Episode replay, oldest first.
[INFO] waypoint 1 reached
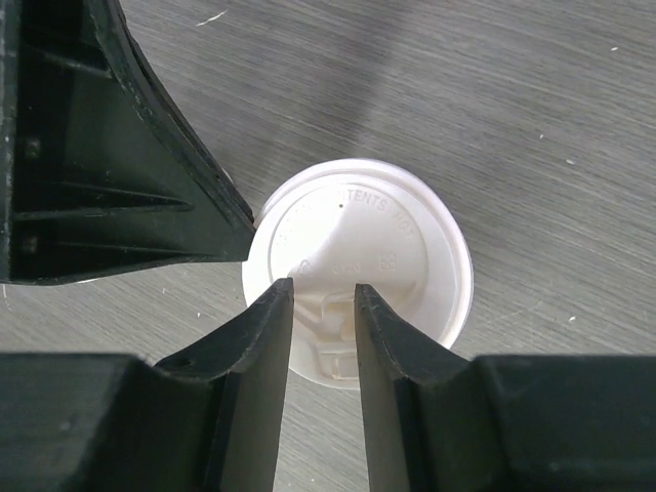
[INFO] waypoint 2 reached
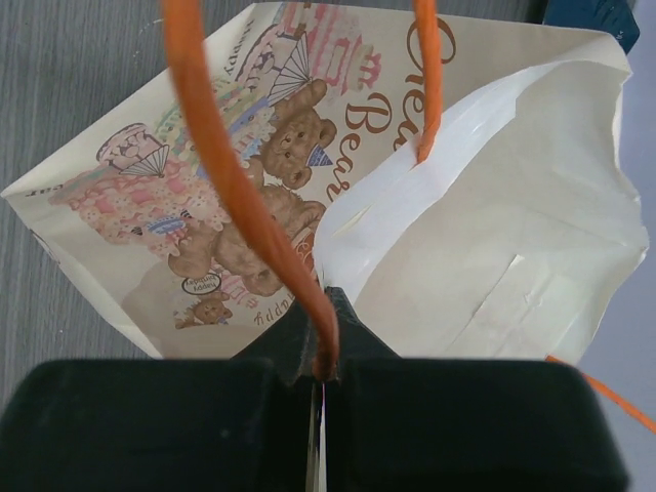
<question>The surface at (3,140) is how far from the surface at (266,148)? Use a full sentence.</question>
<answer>The estimated distance from the surface at (3,140) to the surface at (266,148) is 16.5 cm.</answer>
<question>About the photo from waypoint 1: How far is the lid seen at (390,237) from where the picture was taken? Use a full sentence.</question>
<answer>From where the picture was taken, the lid seen at (390,237) is about 14.1 cm away.</answer>
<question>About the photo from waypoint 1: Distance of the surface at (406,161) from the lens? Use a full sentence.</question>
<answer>Judging by eye, the surface at (406,161) is 25.3 cm from the camera.</answer>
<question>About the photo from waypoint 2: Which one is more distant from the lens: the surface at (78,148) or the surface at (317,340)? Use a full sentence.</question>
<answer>From the camera's viewpoint, the farther of the surface at (78,148) and the surface at (317,340) is the surface at (78,148).</answer>
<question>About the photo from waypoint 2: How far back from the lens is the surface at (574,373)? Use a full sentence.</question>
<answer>The surface at (574,373) sits 3.5 cm from the camera.</answer>
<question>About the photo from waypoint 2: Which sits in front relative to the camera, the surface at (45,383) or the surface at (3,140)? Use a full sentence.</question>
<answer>Between the surface at (45,383) and the surface at (3,140), the one that comes first in depth is the surface at (45,383).</answer>
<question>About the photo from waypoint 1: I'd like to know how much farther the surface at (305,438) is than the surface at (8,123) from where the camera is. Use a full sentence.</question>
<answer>The surface at (305,438) is farther from the camera than the surface at (8,123) by 20.2 cm.</answer>
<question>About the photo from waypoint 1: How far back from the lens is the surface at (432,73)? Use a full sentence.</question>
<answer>The distance from the camera to the surface at (432,73) is 24.6 cm.</answer>
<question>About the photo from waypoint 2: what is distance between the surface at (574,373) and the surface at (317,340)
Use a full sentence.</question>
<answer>As the crow flies, the surface at (574,373) to the surface at (317,340) is 6.2 cm.</answer>
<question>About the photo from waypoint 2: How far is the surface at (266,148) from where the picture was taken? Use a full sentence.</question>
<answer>The scene depth at the surface at (266,148) is 28.6 cm.</answer>
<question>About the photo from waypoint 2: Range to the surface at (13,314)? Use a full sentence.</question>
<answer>Looking through the camera, the surface at (13,314) is about 27.6 cm away.</answer>
